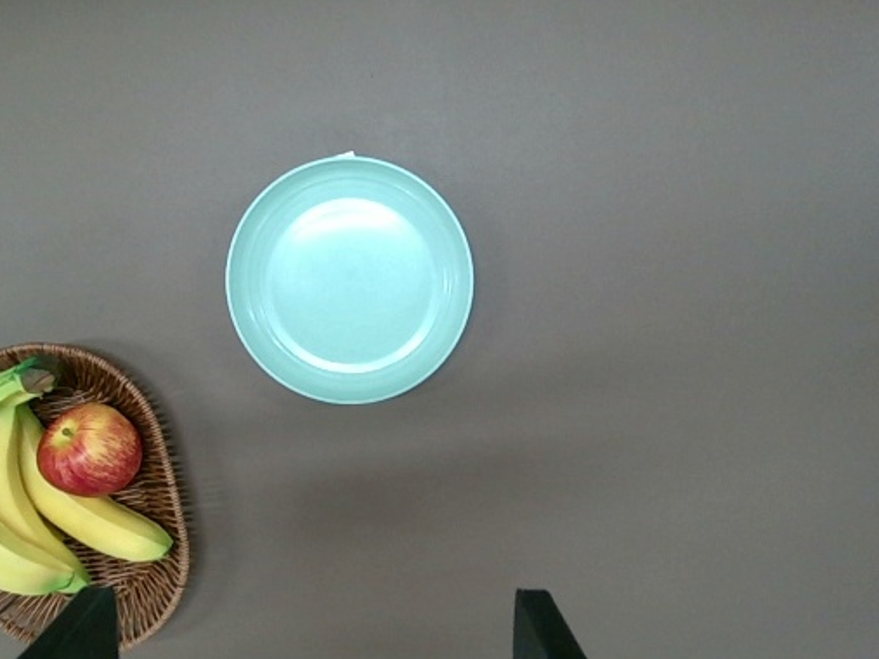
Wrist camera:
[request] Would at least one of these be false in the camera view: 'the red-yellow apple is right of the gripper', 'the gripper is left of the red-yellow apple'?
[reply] Yes.
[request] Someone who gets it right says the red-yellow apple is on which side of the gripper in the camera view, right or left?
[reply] Left.
